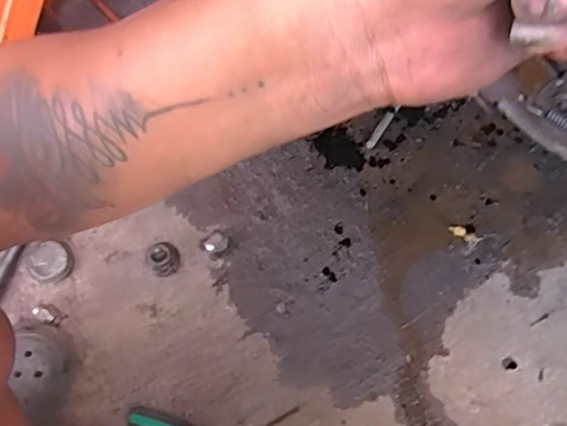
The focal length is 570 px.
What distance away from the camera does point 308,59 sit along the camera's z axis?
0.166m

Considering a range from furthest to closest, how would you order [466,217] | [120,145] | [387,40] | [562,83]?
[466,217] > [562,83] > [120,145] > [387,40]

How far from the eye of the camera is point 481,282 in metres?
0.673

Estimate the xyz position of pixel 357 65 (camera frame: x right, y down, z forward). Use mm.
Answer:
(21, -43, 166)

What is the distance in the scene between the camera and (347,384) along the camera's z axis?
63.0 centimetres

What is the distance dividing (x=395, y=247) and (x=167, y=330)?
284 millimetres

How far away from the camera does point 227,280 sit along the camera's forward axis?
677 mm

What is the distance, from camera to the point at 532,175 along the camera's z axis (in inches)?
28.25

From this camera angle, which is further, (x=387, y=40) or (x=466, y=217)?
(x=466, y=217)

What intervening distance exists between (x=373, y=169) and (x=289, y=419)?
0.318 m

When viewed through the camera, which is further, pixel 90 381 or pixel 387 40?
pixel 90 381

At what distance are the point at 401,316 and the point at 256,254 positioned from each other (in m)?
0.184

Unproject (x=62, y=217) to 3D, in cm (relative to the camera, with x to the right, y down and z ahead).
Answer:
(-9.5, 0.2, 24.8)

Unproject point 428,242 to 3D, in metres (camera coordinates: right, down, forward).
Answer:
(0.175, 0.035, 0.691)

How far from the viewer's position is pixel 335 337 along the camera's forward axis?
0.651m

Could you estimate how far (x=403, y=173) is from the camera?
0.726 m

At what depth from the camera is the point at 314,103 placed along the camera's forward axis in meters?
0.182

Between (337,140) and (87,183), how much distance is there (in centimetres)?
54.0

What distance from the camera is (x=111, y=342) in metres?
0.649

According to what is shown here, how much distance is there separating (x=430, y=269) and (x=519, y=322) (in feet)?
0.377

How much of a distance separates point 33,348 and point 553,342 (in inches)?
22.37

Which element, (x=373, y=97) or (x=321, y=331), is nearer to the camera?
(x=373, y=97)

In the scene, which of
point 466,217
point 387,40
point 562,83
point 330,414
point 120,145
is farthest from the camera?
point 466,217
